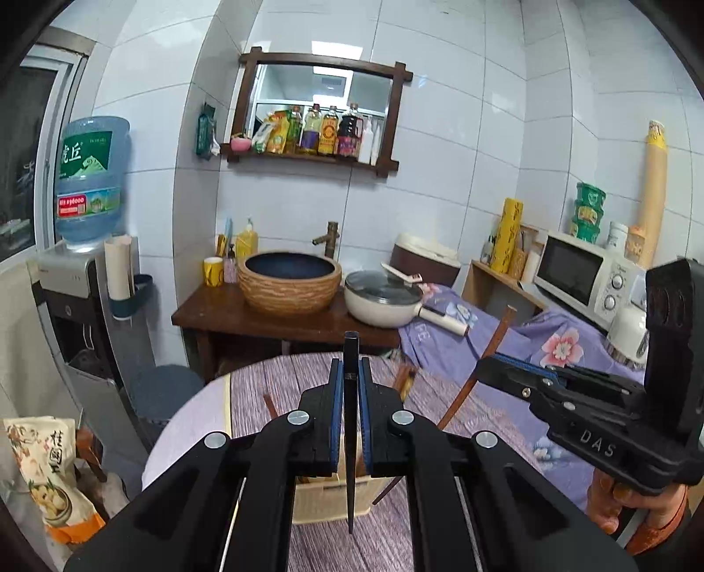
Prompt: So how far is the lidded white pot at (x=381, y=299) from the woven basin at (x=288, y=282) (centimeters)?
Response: 29.5 centimeters

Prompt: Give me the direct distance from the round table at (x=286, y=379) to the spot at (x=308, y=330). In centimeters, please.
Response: 25.2 centimeters

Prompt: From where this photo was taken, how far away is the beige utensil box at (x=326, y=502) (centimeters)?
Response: 27.1 centimeters

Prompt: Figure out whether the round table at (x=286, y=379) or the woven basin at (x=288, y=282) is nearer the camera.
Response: the round table

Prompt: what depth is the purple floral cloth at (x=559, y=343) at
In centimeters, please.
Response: 68.4 centimeters

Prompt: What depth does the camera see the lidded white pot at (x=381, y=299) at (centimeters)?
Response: 85.7 centimeters

